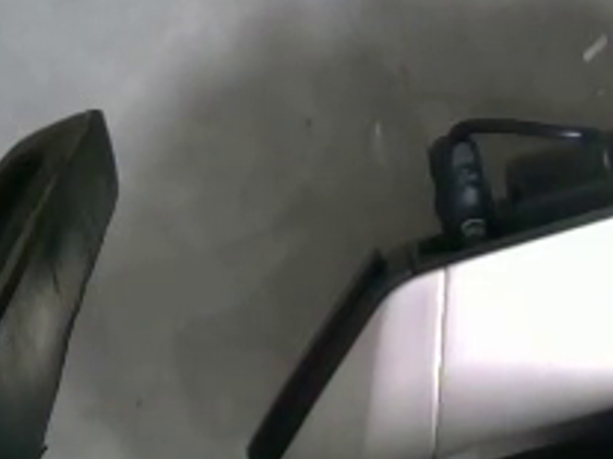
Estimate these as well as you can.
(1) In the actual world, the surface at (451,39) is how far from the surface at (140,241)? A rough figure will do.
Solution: 25 cm
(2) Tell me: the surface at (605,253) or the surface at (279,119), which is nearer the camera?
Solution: the surface at (605,253)
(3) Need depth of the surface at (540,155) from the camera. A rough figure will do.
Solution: 46 cm
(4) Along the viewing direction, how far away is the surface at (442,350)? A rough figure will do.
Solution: 43 cm
